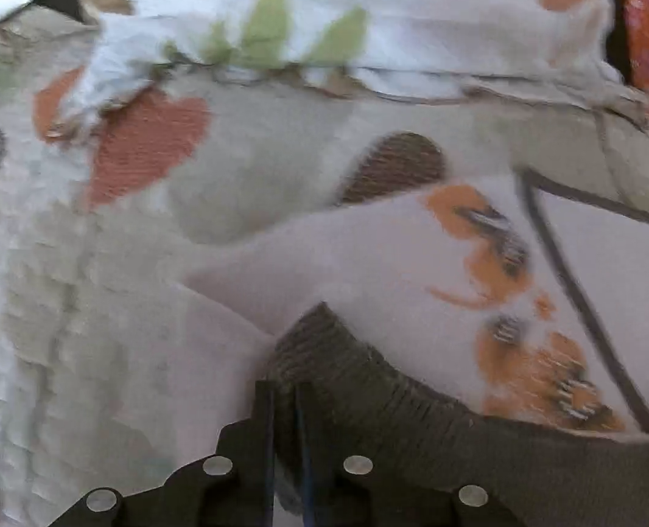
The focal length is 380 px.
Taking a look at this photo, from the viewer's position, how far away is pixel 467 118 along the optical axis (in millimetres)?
202

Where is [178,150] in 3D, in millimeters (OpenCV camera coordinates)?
(-84, -69, 203)

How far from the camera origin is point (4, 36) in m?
0.271

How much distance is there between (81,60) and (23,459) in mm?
338

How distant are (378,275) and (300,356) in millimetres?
53

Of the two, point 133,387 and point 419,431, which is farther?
point 133,387

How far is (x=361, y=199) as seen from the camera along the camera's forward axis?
186 millimetres

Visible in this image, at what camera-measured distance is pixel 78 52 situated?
0.273 metres

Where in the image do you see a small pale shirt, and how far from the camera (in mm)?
[406,264], 168 mm

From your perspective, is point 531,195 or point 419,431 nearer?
point 419,431

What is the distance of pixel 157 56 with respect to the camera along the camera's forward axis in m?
0.209

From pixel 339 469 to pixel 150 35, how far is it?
10.37 inches

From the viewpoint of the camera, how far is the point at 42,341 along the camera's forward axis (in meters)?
0.155

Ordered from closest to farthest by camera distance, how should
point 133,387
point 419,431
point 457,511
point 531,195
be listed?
point 457,511 < point 419,431 < point 133,387 < point 531,195

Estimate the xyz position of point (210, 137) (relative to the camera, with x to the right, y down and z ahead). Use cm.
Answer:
(-6.5, -7.5, 20.5)

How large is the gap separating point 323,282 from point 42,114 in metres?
0.276

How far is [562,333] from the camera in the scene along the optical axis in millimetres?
145

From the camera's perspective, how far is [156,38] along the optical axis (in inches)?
7.83
